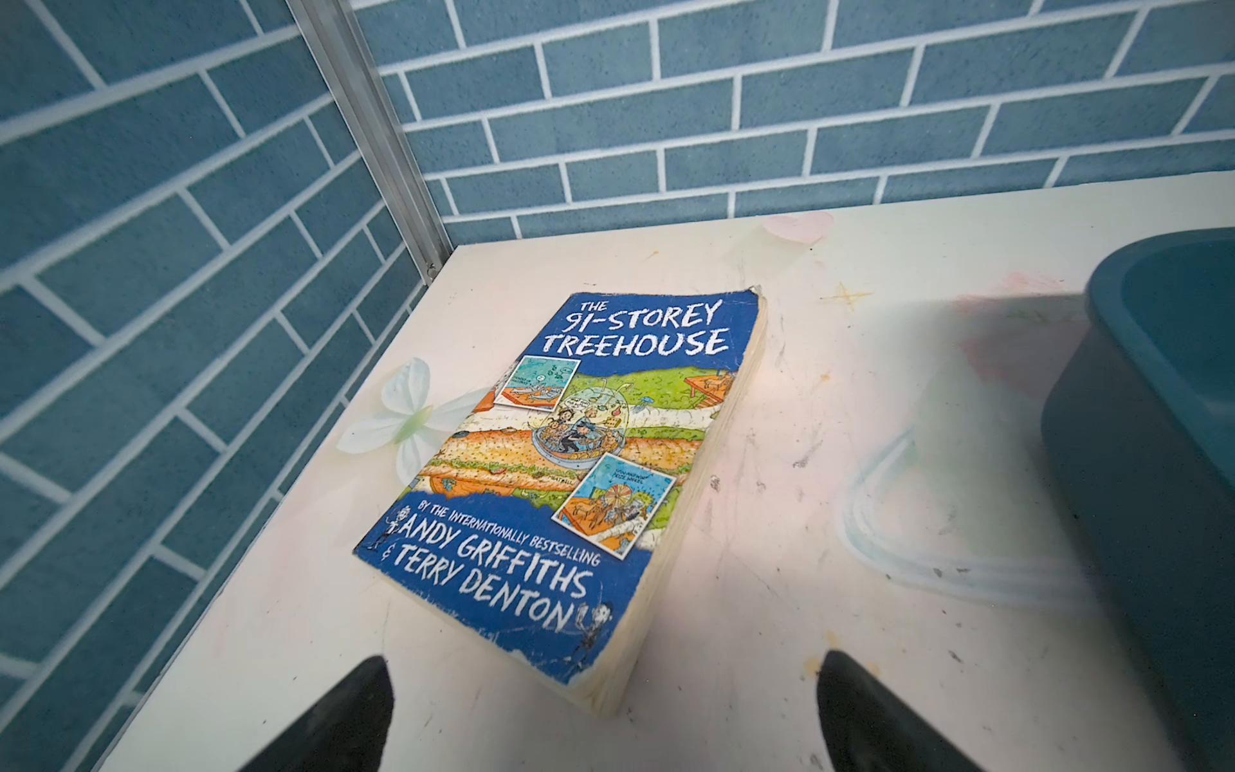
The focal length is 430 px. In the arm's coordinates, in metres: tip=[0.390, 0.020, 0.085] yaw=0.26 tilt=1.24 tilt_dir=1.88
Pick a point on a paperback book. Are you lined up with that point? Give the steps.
Paperback book: at (568, 481)
Where the gripper would land if lowered straight down: (639, 731)
Error right in the image ≈ -0.025 m
Error up in the image ≈ 0.082 m
Image right, in the arm's axes = (cos(yaw), sin(yaw)) = (cos(0.26), sin(0.26)) = (0.966, 0.257)
Image up, in the arm's axes = (-sin(yaw), cos(yaw)) = (-0.257, 0.966)
Move = error right × image right + error up × image up = -0.025 × (0.966, 0.257) + 0.082 × (-0.257, 0.966) = (-0.045, 0.073) m
New position = tip + move = (0.390, 0.020) + (-0.045, 0.073) = (0.345, 0.093) m
Length of the move = √((-0.045)² + 0.073²) = 0.086 m
Lined up (within 0.02 m)? 0.086 ≥ 0.02, so no
